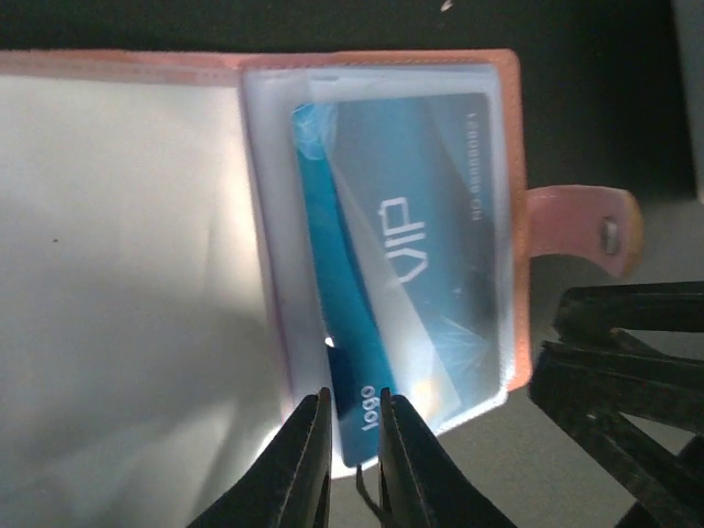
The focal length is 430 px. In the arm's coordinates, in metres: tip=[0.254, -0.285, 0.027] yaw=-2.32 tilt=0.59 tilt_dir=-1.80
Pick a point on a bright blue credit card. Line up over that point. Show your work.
Bright blue credit card: pixel (397, 180)
Spot straight below the gripper: (343, 401)
Error right in the image ≈ 0.014 m
Error up in the image ≈ 0.051 m
Image right, in the arm's axes = (cos(yaw), sin(yaw)) = (cos(-2.32), sin(-2.32)) = (-0.681, -0.732)
Image up, in the arm's axes = (-sin(yaw), cos(yaw)) = (0.732, -0.681)
Move = error right · image right + error up · image up = 0.014 · (-0.681, -0.732) + 0.051 · (0.732, -0.681) = (0.028, -0.045) m
New position = tip + move = (0.254, -0.285) + (0.028, -0.045) = (0.282, -0.330) m
Distance to move = √(0.028² + (-0.045)²) = 0.053 m
Lined up before moving (within 0.02 m)? 0.053 ≥ 0.02, so no
